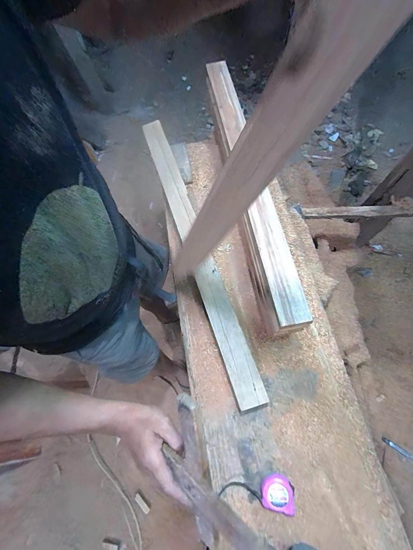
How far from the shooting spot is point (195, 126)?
182.1 cm

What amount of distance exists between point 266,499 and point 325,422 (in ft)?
0.715

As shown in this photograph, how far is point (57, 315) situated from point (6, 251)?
158 mm

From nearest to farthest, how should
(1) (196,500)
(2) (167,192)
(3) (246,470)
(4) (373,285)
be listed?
1. (1) (196,500)
2. (3) (246,470)
3. (2) (167,192)
4. (4) (373,285)

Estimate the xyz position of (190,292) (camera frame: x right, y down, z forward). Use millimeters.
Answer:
(-51, 56, 777)

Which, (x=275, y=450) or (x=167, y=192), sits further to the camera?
(x=167, y=192)

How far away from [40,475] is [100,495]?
1.033 ft

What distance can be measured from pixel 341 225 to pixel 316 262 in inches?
14.26

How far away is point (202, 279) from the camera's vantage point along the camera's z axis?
0.719 metres

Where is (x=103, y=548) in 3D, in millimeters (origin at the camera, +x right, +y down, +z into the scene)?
(-444, 1176, 1066)

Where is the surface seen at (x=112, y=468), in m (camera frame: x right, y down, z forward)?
(-0.437, 0.897, 1.150)

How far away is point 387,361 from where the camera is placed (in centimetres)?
140.7

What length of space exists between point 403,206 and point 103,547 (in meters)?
1.863

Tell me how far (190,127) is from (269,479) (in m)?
2.020

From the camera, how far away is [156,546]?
1.029 meters

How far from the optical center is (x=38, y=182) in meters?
0.420

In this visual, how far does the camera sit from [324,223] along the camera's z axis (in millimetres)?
1228

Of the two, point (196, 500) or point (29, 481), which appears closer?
point (196, 500)

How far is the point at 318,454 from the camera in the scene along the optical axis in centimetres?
59.1

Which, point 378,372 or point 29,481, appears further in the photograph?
point 378,372

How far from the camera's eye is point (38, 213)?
24.6 cm

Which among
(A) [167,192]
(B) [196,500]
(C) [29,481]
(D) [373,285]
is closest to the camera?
(B) [196,500]

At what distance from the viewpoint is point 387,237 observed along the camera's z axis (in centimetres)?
161.3
